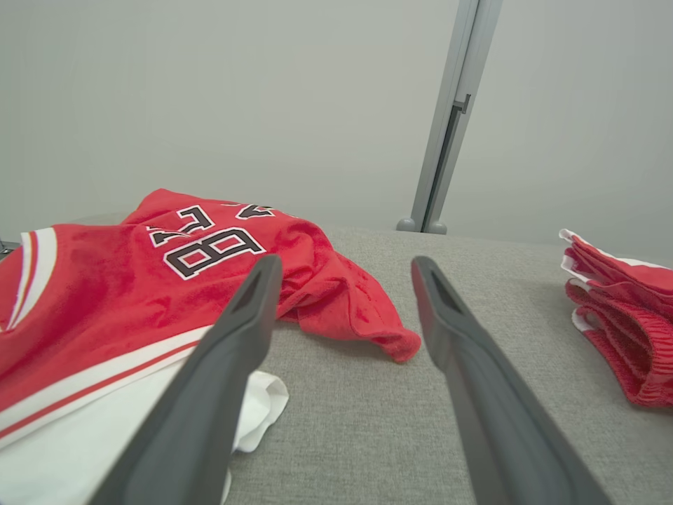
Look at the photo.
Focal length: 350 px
When you look at this photo, can you tell me which of the two, the spot at 558,134 or the spot at 587,365, is positioned farther away from the camera that took it?
[A] the spot at 558,134
[B] the spot at 587,365
A
When you look at this photo, can you tell me which of the two, the spot at 155,61 or the spot at 637,332, is positioned farther away from the camera that took it?
[A] the spot at 155,61
[B] the spot at 637,332
A
When you look at this photo, can you tell me which of the two, the spot at 644,163 or the spot at 291,322, is positioned farther away from the camera that took it?
[A] the spot at 291,322
[B] the spot at 644,163
B
